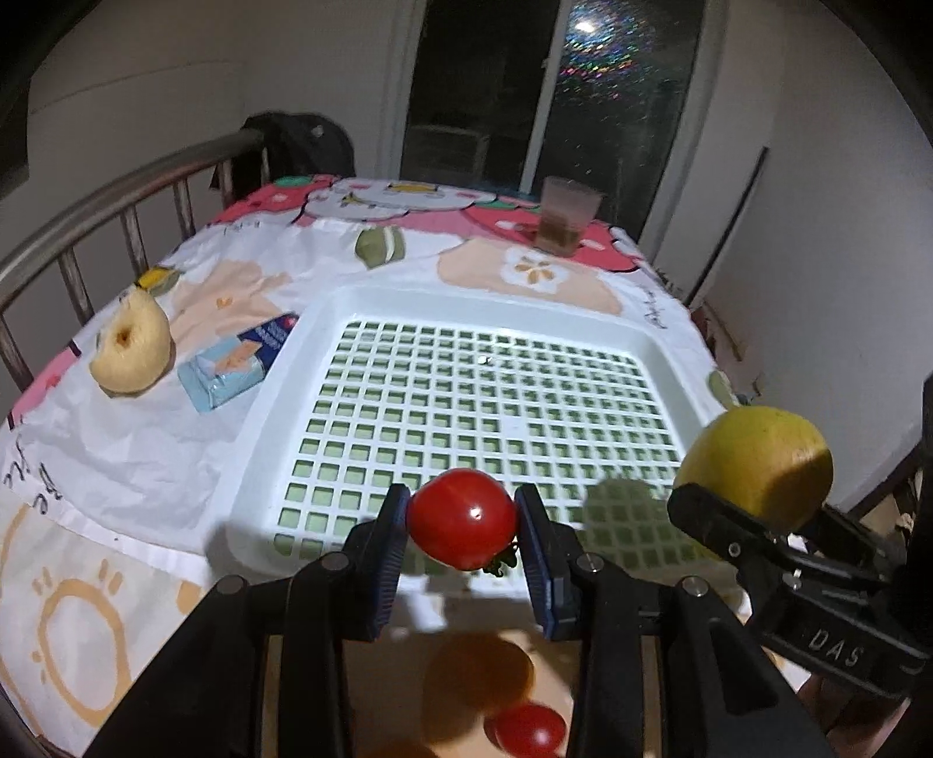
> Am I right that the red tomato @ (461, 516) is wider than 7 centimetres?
nope
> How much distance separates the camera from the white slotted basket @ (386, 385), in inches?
approx. 9.5 inches
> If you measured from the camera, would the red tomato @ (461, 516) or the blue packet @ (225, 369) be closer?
the red tomato
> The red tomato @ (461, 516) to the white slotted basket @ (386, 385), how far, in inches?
approx. 6.2 inches
